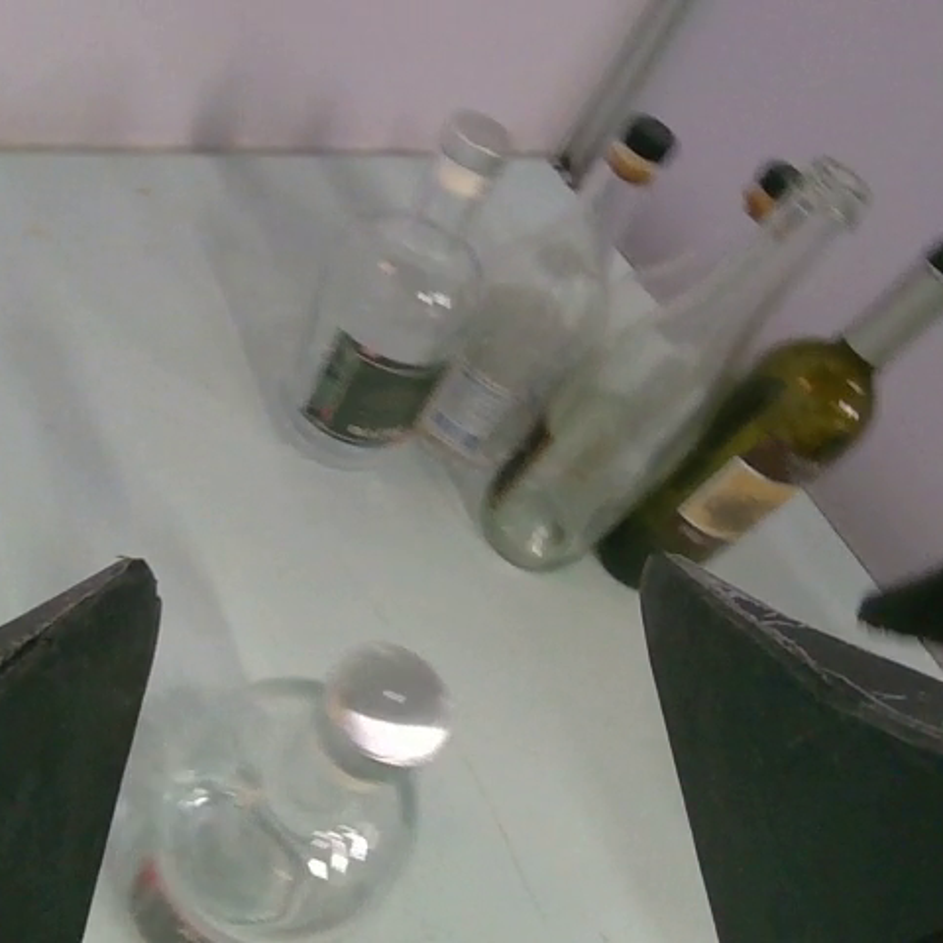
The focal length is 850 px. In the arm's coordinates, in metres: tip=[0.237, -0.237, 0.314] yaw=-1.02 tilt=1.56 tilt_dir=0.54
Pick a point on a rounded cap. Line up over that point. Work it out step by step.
Rounded cap: at (384, 688)
Spot straight below the gripper: (197, 845)
Error right in the image ≈ 0.026 m
Error up in the image ≈ 0.014 m
Image right, in the arm's axes = (cos(yaw), sin(yaw)) = (cos(-1.02), sin(-1.02)) = (0.523, -0.852)
Image up, in the arm's axes = (-sin(yaw), cos(yaw)) = (0.852, 0.523)
Move = error right · image right + error up · image up = 0.026 · (0.523, -0.852) + 0.014 · (0.852, 0.523) = (0.026, -0.015) m
Target = tip + move = (0.237, -0.237) + (0.026, -0.015) = (0.263, -0.252) m
Length of the move = √(0.026² + (-0.015)²) = 0.030 m
Lined up before moving (within 0.02 m)? 0.030 ≥ 0.02, so no
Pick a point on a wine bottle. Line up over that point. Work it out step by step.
Wine bottle: at (794, 413)
Spot straight below the gripper: (197, 845)
Error right in the image ≈ 0.278 m
Error up in the image ≈ 0.231 m
Image right, in the arm's axes = (cos(yaw), sin(yaw)) = (cos(-1.02), sin(-1.02)) = (0.523, -0.852)
Image up, in the arm's axes = (-sin(yaw), cos(yaw)) = (0.852, 0.523)
Move = error right · image right + error up · image up = 0.278 · (0.523, -0.852) + 0.231 · (0.852, 0.523) = (0.342, -0.116) m
Target = tip + move = (0.237, -0.237) + (0.342, -0.116) = (0.579, -0.353) m
Length of the move = √(0.342² + (-0.116)²) = 0.361 m
Lined up before moving (within 0.02 m)? 0.361 ≥ 0.02, so no
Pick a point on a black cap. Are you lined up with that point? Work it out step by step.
Black cap: at (651, 138)
Spot straight below the gripper: (197, 845)
Error right in the image ≈ 0.157 m
Error up in the image ≈ 0.321 m
Image right, in the arm's axes = (cos(yaw), sin(yaw)) = (cos(-1.02), sin(-1.02)) = (0.523, -0.852)
Image up, in the arm's axes = (-sin(yaw), cos(yaw)) = (0.852, 0.523)
Move = error right · image right + error up · image up = 0.157 · (0.523, -0.852) + 0.321 · (0.852, 0.523) = (0.356, 0.034) m
Target = tip + move = (0.237, -0.237) + (0.356, 0.034) = (0.593, -0.203) m
Length of the move = √(0.356² + 0.034²) = 0.358 m
Lined up (within 0.02 m)? 0.358 ≥ 0.02, so no
